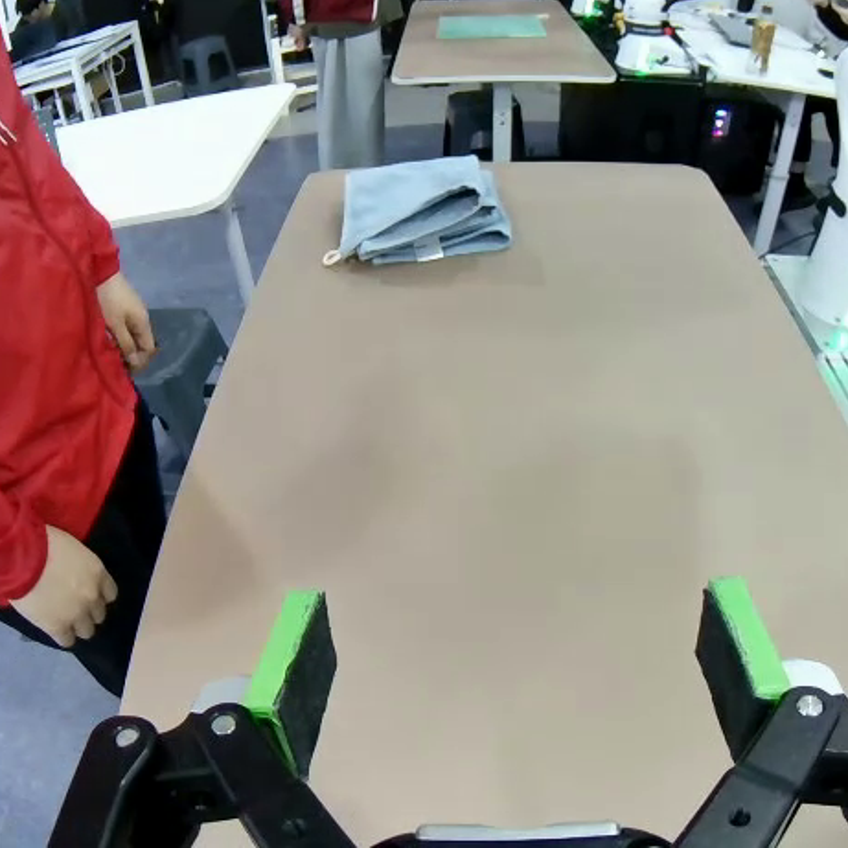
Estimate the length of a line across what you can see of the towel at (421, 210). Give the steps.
True size: about 19.4 cm
Opposite edges: (343, 220), (498, 201)
Size in pixels = sqrt((498 - 343)^2 + (220 - 201)^2) = 156 px
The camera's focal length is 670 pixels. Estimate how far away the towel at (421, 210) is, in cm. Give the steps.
Depth = focal length * true size / size in pixels = 670 * 19.4 / 156 = 83.3 cm
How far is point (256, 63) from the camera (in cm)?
395.0
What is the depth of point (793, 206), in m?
2.693
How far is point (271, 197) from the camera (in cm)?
269.2
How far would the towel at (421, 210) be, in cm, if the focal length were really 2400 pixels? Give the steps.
Depth = focal length * true size / size in pixels = 2400 * 19.4 / 156 = 298.5 cm
